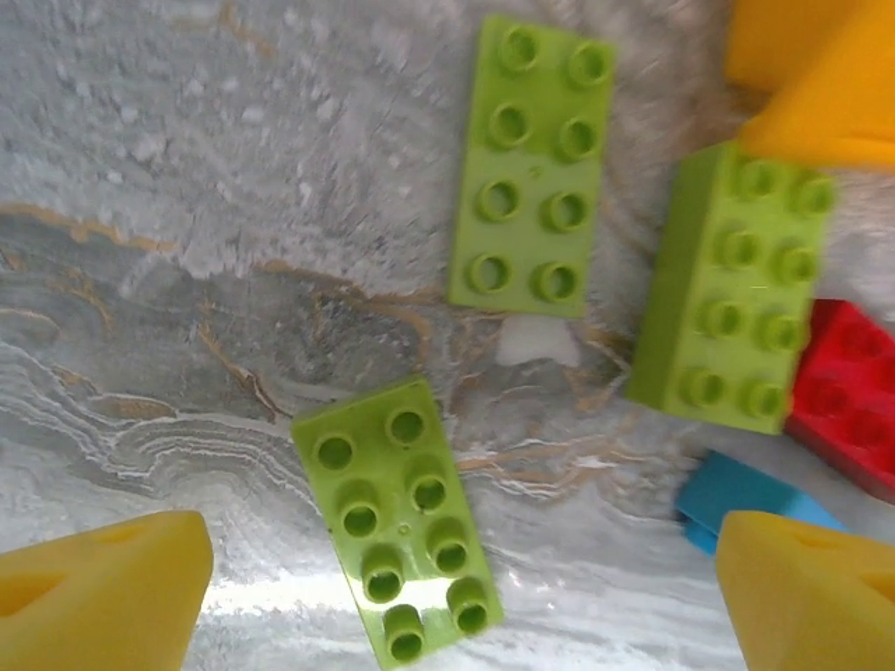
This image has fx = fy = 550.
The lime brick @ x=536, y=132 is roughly 0.031 m across.
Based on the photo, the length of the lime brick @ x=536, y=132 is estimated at 0.063 m.
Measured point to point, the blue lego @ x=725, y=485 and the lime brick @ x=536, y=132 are 0.099 m apart.
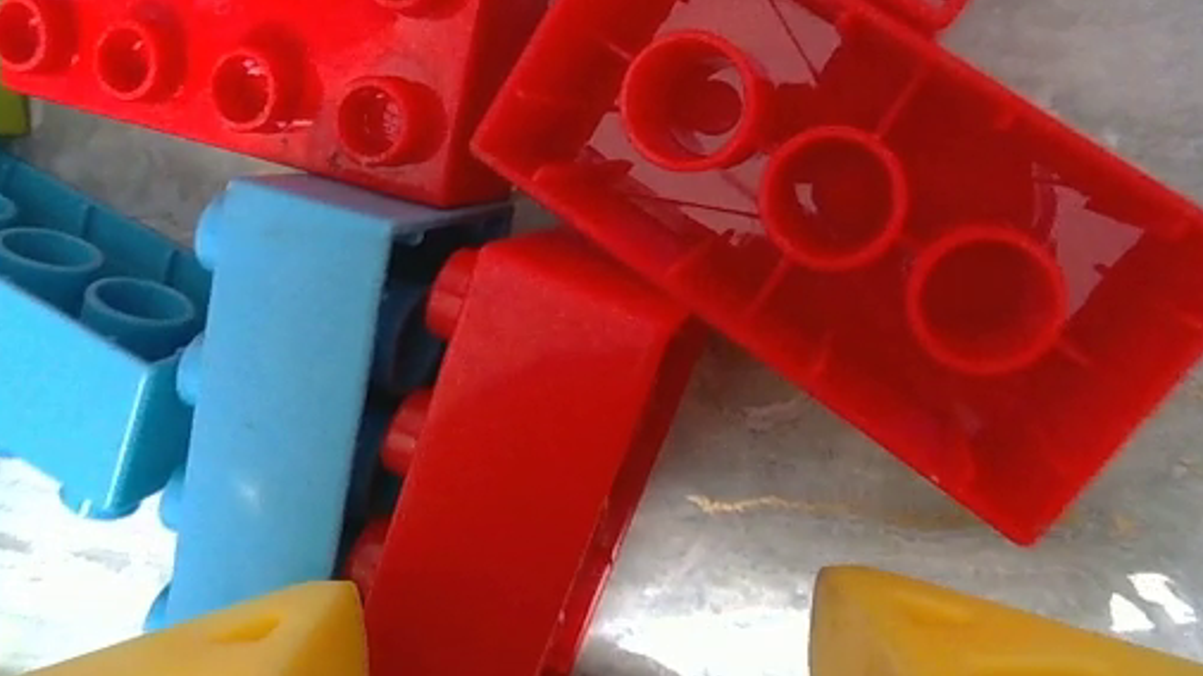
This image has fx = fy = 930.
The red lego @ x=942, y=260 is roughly 0.030 m across.
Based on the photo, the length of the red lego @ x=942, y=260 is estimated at 0.063 m.
